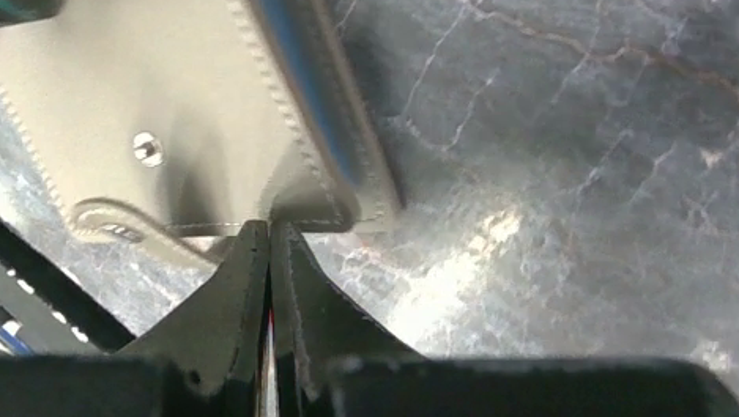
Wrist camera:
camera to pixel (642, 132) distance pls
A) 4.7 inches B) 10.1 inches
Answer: A) 4.7 inches
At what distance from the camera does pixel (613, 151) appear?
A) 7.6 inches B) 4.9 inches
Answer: B) 4.9 inches
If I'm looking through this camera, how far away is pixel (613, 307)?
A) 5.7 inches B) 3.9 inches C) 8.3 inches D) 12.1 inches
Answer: A) 5.7 inches
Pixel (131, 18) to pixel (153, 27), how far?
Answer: 0.3 inches.
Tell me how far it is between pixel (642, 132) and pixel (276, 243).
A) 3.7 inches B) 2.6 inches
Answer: B) 2.6 inches
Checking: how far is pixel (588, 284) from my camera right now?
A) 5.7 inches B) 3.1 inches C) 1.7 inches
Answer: A) 5.7 inches
